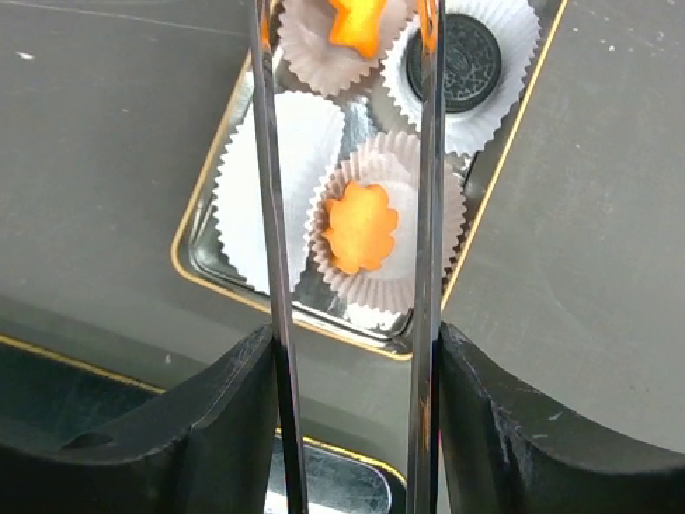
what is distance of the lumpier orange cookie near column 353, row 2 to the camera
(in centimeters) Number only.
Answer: 24.6
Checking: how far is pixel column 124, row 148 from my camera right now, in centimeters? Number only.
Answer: 26.6
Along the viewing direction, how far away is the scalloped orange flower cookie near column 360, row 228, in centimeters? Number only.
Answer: 25.5
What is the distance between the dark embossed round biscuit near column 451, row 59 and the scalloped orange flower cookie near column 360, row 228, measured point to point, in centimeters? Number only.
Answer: 9.2
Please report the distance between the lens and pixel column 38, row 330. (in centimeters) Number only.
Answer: 26.5
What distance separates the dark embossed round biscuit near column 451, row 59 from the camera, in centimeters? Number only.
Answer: 26.1
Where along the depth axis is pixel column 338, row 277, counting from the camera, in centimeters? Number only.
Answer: 25.7
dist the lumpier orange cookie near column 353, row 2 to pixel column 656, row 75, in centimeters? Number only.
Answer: 17.0
